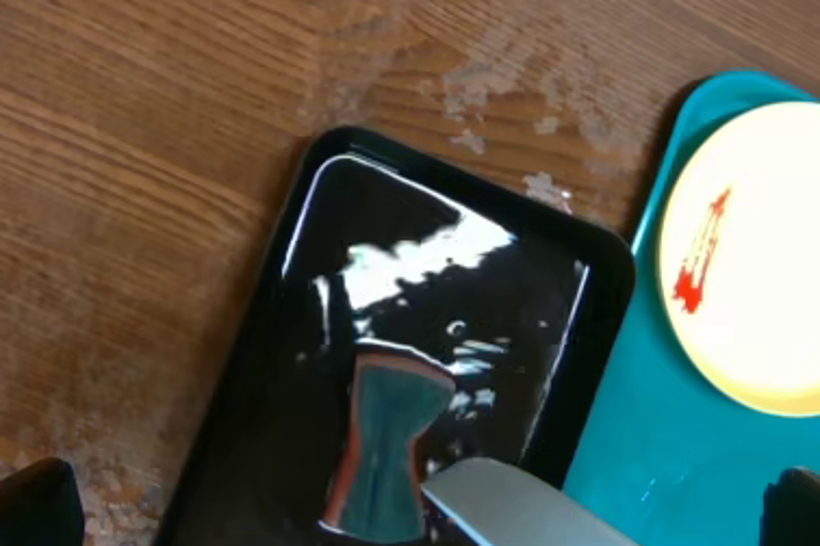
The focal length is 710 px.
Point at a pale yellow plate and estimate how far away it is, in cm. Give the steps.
Position in the image: (795, 241)
Edge pixels: (796, 102), (796, 414)
Span in the image = 414 − 102 = 312 px
True span ≈ 19.2 cm
Depth = focal length × true span ÷ span in the image = 710 × 19.2 ÷ 312 = 43.7 cm
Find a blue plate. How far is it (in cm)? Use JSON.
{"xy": [684, 453], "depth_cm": 42.4}
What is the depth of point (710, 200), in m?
0.425
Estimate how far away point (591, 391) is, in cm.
39.4
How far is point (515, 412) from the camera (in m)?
0.402
